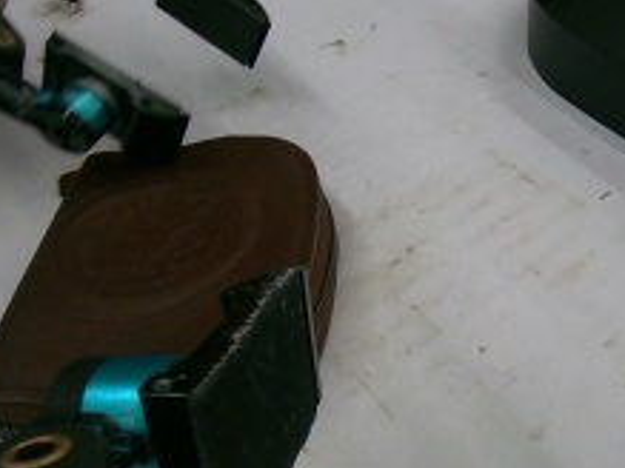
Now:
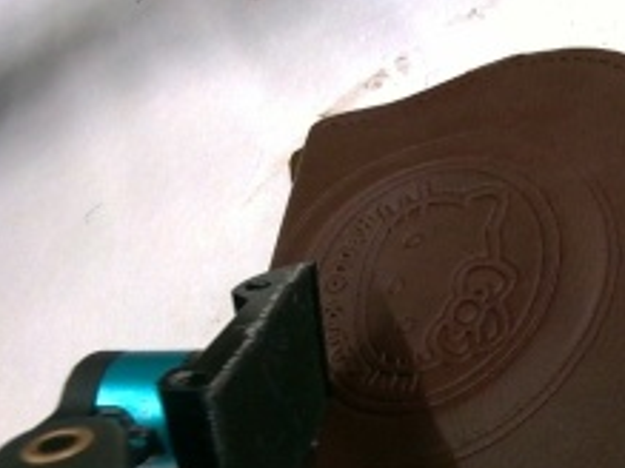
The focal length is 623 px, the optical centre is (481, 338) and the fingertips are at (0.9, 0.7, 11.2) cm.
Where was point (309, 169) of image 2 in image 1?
[81, 183]
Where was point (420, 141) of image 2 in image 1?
[162, 173]
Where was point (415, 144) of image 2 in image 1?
[158, 174]
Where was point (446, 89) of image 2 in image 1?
[184, 145]
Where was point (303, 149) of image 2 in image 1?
[77, 171]
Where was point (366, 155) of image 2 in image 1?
[125, 177]
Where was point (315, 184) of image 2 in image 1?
[84, 192]
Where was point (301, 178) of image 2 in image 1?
[72, 190]
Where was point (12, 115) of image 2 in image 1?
out of view
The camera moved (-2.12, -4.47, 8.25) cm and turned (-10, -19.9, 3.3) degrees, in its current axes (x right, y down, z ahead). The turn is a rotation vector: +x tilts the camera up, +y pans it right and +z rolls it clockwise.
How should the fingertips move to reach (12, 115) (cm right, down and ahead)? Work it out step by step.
Same point in image 1: out of view, so can't triangulate
Depth by eye ≈ 25.6 cm
Right of the camera ≈ -19.5 cm
Down from the camera ≈ -9.3 cm
From the fingertips = (right, down, depth) - fingertips = (-19.5, -9.3, 25.6) - (0.9, 0.7, 11.2) = (-20.4, -10.0, 14.4) cm
Would closing now pinch that exact spot? no
